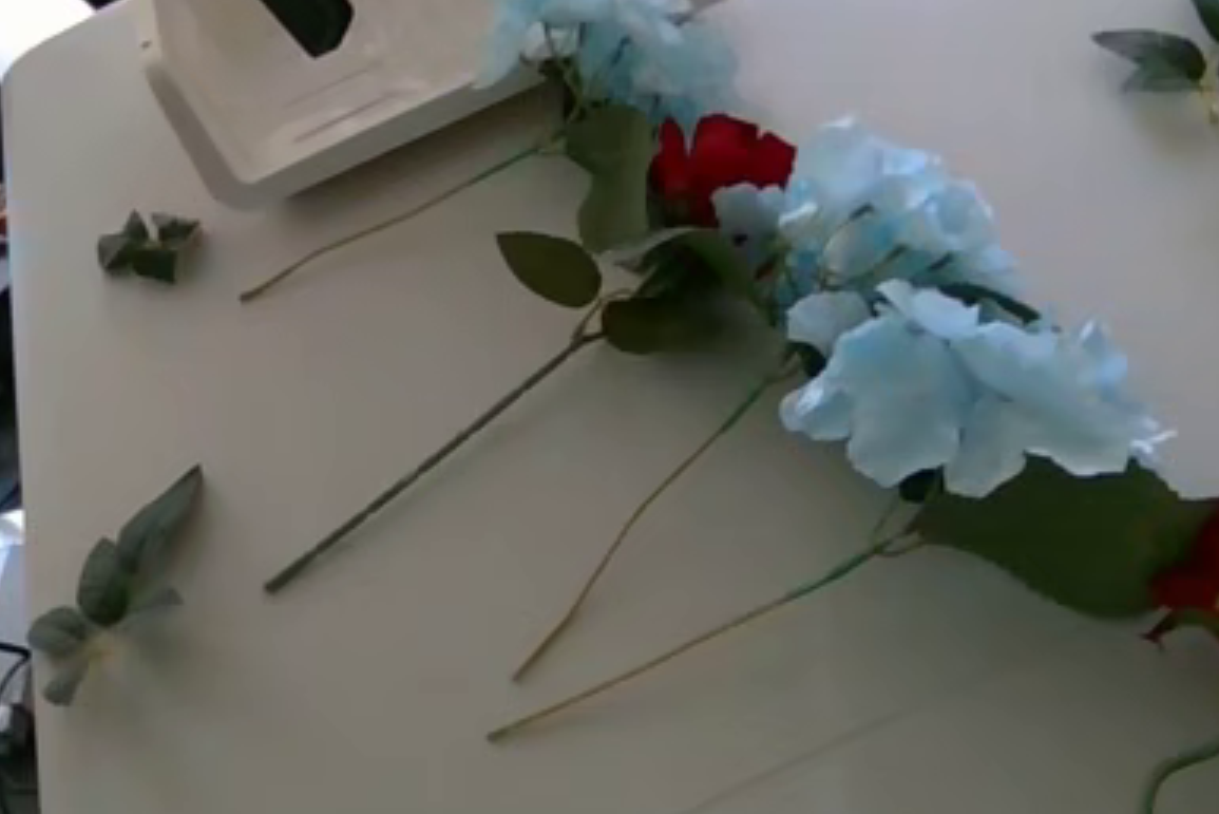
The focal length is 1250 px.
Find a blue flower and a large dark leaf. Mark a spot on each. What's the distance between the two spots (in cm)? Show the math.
Blue flower: at (897, 391), depth: about 44.2 cm
Large dark leaf: at (1103, 546), depth: about 44.6 cm
Gap across the image: about 9.5 cm
Depth gap = 44.6 - 44.2 = 0.4 cm
Total distance = sqrt(gap across the image^2 + depth gap^2) = sqrt(9.5^2 + 0.4^2) = 9.5 cm
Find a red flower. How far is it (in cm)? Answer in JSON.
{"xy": [688, 182], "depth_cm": 60.7}
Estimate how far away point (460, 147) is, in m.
0.79
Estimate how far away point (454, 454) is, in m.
0.63
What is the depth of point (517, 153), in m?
0.77
